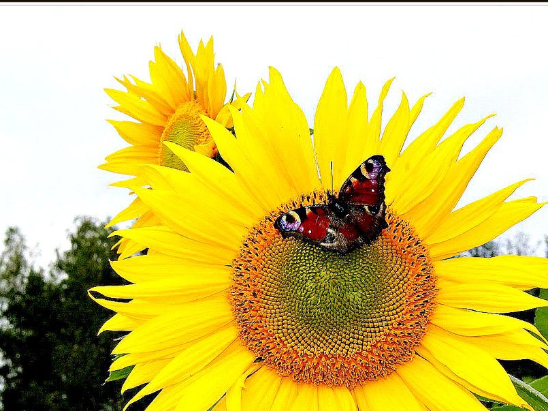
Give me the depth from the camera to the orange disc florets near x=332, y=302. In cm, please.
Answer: 35.6 centimetres
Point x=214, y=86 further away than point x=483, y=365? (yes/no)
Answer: Yes
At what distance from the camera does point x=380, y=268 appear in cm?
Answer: 35.7 centimetres
